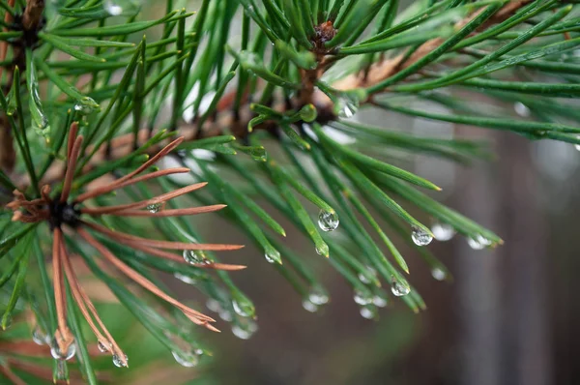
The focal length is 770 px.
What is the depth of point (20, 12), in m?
0.142
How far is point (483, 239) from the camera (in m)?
0.155
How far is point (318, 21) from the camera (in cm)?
13.2
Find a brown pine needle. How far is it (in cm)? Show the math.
Position in the image: (160, 243)
Edges: (83, 223), (242, 247)
Size in pixels = √((242 - 83)² + (247 - 223)²) = 161 px
Real size ≈ 3.0 cm
Distance from the camera = focal length × real size / size in pixels = 770 × 3.0 / 161 = 14.3 cm
